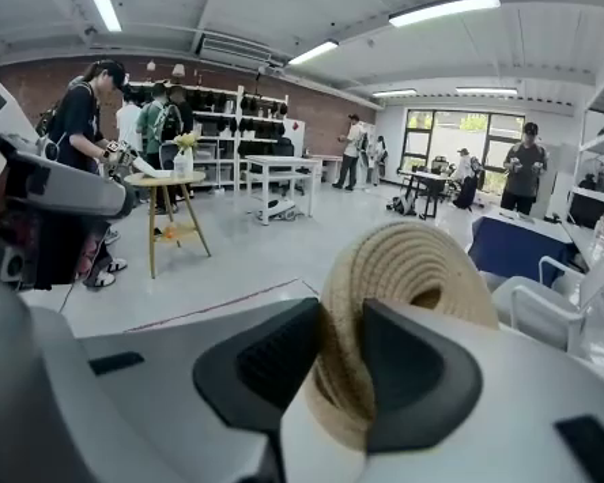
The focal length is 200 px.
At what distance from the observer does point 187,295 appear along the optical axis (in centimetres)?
144.2

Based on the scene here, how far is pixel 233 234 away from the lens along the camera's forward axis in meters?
2.307

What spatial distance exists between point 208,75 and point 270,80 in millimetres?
1392

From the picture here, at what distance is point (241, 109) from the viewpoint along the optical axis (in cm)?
346.8

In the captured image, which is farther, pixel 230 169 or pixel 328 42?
pixel 230 169

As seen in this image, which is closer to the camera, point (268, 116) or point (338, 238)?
point (338, 238)

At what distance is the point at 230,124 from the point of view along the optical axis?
11.467ft

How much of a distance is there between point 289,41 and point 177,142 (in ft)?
10.374

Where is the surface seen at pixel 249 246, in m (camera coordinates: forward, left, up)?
(2.100, 0.526, -0.061)

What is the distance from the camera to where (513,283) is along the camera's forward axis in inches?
31.09

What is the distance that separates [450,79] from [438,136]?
75.75 inches

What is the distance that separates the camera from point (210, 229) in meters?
2.399

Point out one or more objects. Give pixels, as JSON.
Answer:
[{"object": "lid", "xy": [406, 274]}]

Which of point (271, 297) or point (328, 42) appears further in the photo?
point (328, 42)

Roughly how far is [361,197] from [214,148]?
308.5cm

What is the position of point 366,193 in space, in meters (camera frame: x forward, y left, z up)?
(4.359, -1.444, 1.052)

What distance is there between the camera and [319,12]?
1735 millimetres

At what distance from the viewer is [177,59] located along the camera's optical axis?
2.823 m
